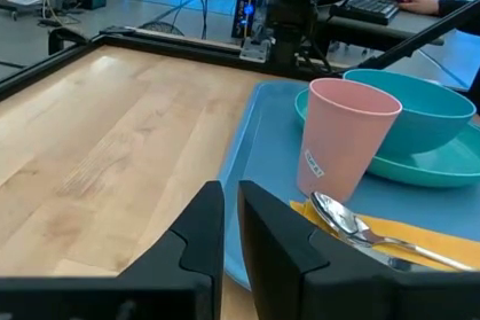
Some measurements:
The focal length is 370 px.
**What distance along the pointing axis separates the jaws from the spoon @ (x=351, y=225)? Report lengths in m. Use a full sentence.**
The approach depth from the fingertips to the spoon @ (x=351, y=225) is about 0.178m.

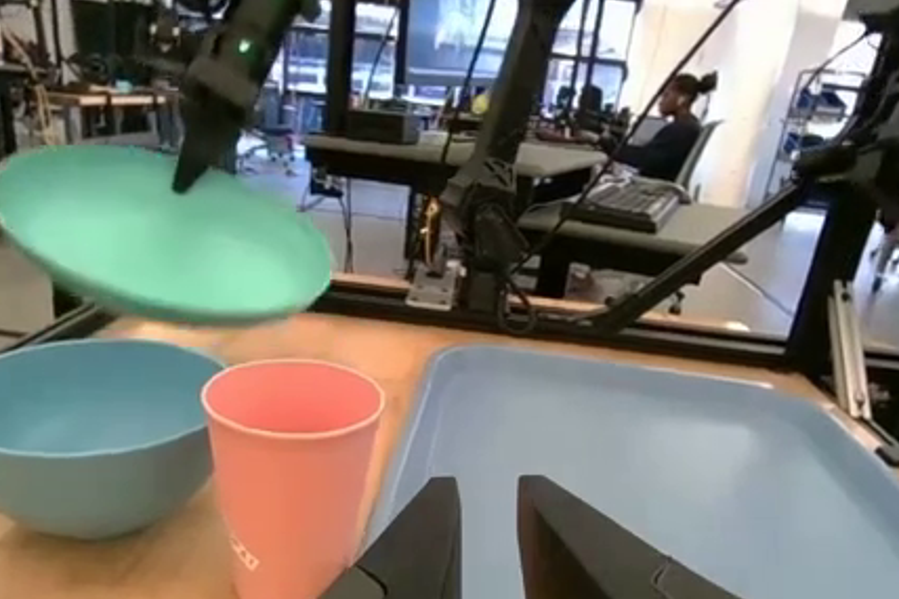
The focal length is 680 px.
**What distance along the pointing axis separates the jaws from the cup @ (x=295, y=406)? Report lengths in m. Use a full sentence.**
The approach depth from the fingertips to the cup @ (x=295, y=406) is about 0.223m.

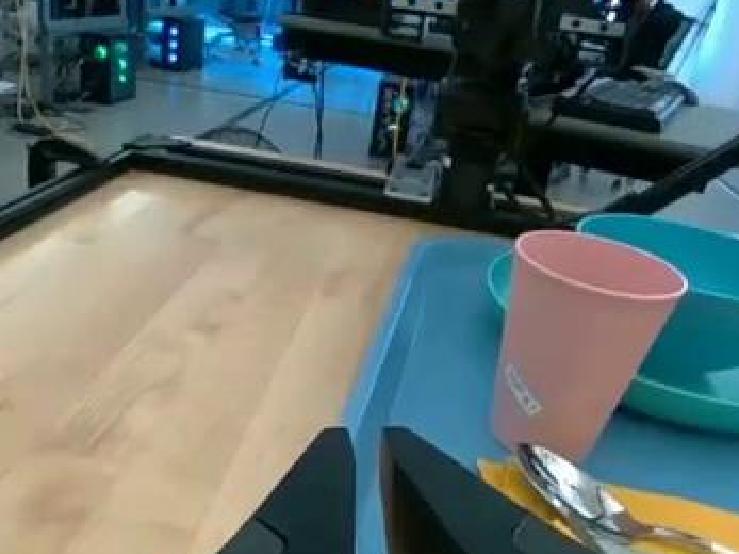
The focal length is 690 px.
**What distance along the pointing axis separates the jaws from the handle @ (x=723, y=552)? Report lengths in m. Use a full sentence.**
The approach depth from the fingertips to the handle @ (x=723, y=552) is about 0.164m.

